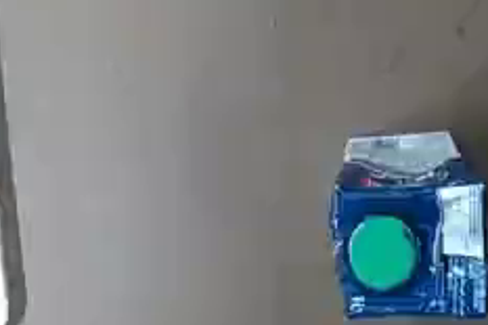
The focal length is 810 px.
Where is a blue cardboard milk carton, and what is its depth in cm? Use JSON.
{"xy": [405, 212], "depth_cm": 38.7}
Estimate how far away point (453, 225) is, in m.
0.38
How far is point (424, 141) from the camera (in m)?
0.54
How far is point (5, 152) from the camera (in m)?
0.58
